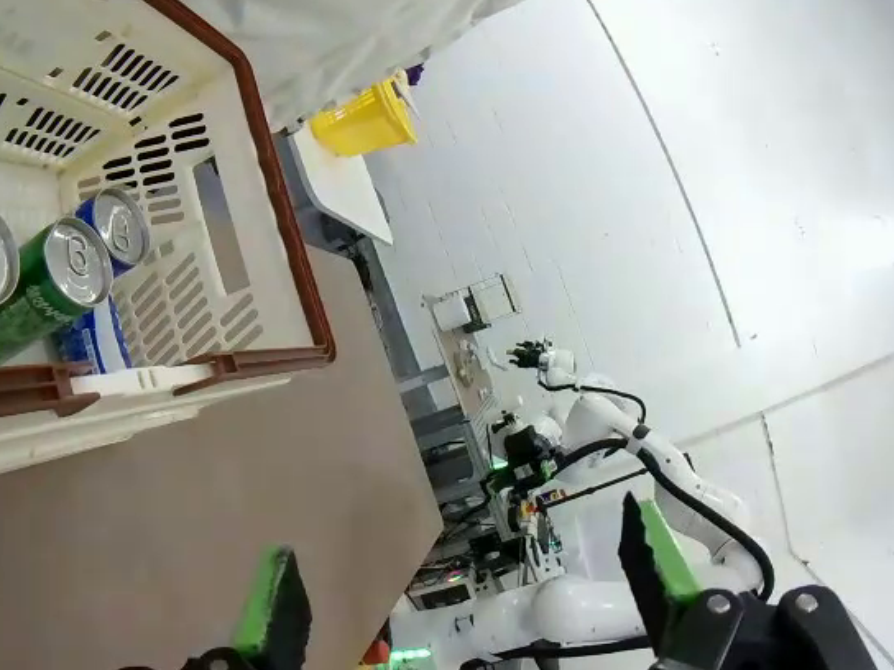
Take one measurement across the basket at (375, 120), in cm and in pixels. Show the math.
Real size ≈ 21.2 cm
Edge pixels: (327, 147), (407, 107)
Apparent size = √((407 - 327)² + (147 - 107)²) = 89 px
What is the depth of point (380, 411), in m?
1.09
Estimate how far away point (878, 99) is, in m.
3.65
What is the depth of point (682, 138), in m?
4.23
